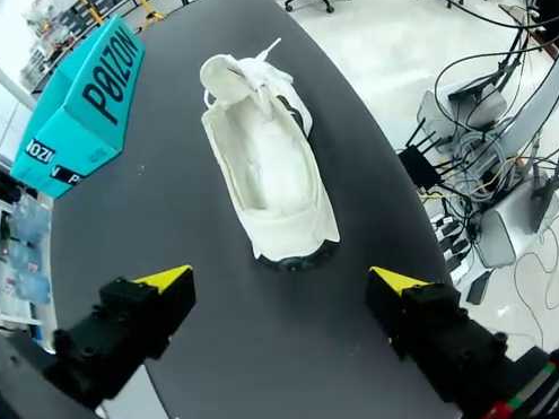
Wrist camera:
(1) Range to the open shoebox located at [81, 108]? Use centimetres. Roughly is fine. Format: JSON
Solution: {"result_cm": 26}
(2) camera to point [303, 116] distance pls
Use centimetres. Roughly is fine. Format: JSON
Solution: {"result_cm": 28}
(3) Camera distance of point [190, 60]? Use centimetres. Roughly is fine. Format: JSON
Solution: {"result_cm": 41}
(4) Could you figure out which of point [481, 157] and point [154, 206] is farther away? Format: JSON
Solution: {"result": "point [481, 157]"}
